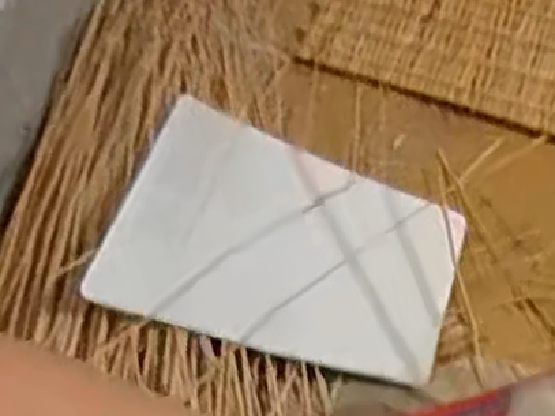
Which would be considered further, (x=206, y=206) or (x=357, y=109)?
(x=357, y=109)

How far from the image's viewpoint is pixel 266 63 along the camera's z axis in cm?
117.1

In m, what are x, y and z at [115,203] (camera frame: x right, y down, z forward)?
(-0.161, -0.004, 0.981)

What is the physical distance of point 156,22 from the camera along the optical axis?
114.6cm

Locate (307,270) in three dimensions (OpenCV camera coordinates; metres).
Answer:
(0.031, 0.063, 0.978)

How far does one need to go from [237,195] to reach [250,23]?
29.3 centimetres

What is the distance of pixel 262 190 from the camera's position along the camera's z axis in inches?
39.68

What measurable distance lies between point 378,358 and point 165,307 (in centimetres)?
21.3

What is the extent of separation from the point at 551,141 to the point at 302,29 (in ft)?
1.11

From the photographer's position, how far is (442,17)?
3.867 ft

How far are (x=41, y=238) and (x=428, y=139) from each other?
0.44 meters

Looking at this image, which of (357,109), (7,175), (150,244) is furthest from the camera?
(357,109)

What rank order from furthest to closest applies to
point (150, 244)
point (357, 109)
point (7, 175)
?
1. point (357, 109)
2. point (7, 175)
3. point (150, 244)

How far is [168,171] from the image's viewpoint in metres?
0.98

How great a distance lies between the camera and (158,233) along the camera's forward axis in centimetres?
94.7

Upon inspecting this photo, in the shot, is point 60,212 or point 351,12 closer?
point 60,212

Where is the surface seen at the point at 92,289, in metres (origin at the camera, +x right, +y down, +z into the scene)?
(-0.166, 0.073, 0.887)

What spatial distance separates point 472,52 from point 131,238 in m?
0.48

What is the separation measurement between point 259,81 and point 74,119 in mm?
220

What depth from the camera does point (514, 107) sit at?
3.641 ft

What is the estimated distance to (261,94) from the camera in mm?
1143

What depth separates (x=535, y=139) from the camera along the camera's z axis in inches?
42.89

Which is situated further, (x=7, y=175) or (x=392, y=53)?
(x=392, y=53)
